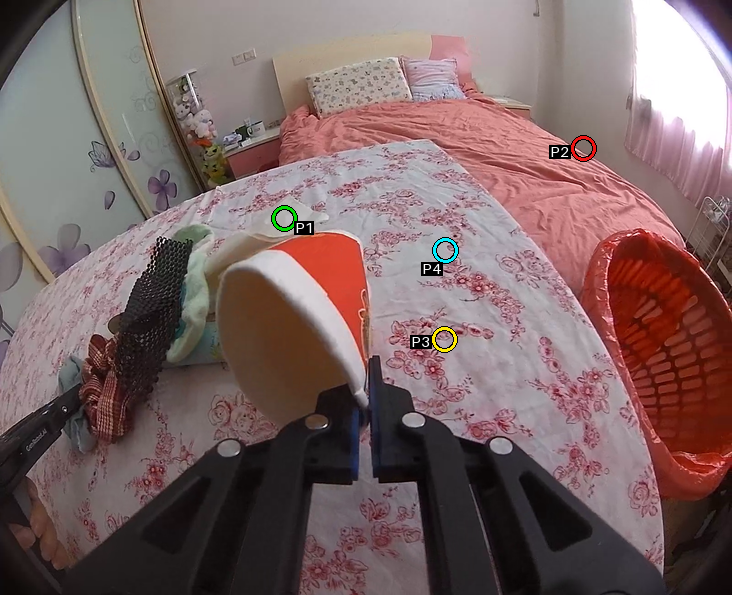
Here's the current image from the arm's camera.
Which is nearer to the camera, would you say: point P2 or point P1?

point P1

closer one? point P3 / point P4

point P3

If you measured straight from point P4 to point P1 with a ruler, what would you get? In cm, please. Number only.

11.7

